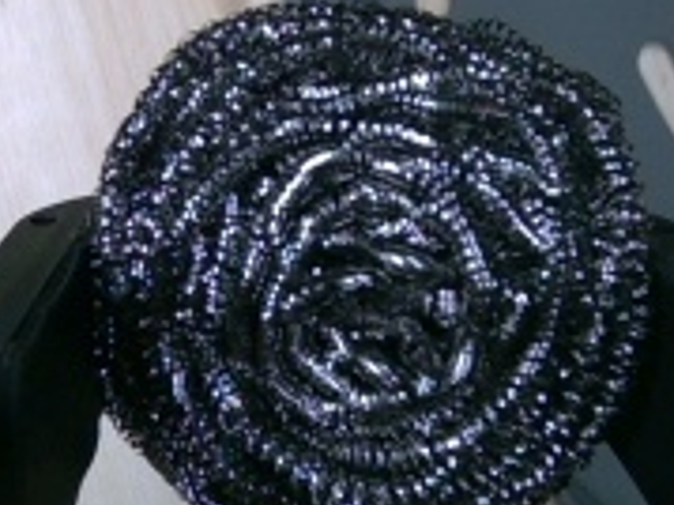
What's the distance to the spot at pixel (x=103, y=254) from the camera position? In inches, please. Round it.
About 3 inches
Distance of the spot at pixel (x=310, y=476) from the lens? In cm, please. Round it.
About 7 centimetres
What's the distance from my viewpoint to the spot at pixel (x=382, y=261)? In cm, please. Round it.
About 6 centimetres
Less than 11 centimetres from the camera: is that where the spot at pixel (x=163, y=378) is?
Yes
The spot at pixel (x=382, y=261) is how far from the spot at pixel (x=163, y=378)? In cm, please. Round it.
About 2 centimetres
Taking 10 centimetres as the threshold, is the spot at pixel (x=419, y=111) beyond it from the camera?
No
